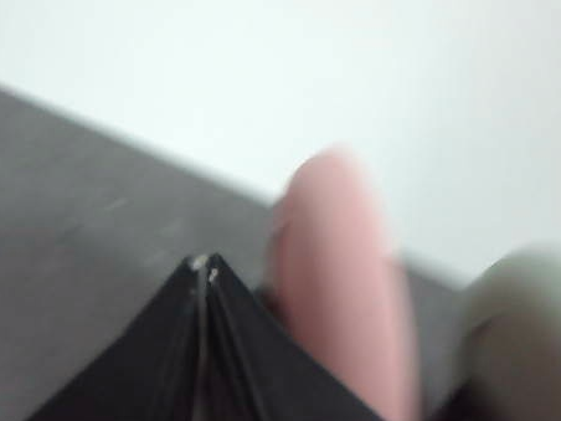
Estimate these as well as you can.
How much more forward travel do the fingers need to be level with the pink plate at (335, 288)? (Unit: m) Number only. 0.104
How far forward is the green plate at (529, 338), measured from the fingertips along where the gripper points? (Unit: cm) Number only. 16.2
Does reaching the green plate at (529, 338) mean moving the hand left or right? right
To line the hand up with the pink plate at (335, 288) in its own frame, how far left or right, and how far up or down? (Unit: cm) right by 5.7, down by 7.8
